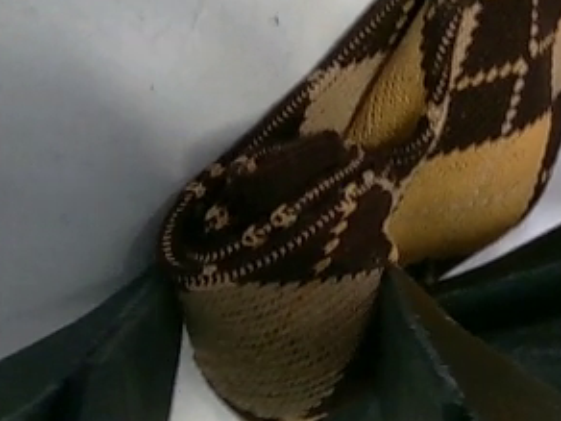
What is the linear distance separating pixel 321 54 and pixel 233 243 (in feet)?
0.142

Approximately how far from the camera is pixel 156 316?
12.7 centimetres

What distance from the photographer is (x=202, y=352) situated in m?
0.147

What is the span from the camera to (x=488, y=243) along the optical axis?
0.577 ft

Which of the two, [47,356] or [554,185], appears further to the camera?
[554,185]

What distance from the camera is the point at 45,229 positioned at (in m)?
0.130

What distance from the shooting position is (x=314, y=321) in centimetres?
13.8

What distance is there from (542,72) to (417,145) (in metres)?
0.033

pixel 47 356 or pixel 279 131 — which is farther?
pixel 279 131

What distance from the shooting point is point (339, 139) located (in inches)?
5.62

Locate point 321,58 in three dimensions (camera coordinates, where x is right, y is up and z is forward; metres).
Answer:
(0.008, 0.031, 0.151)

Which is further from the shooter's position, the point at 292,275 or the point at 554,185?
the point at 554,185

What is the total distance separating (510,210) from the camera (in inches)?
6.64

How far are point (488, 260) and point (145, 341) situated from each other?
3.68 inches

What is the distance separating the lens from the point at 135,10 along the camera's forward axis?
0.119m

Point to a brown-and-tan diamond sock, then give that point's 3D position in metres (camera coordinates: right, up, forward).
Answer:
(504, 47), at (0.046, 0.034, 0.152)

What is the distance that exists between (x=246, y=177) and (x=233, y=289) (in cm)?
2.0

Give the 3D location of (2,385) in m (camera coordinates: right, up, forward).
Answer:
(-0.031, -0.019, 0.085)
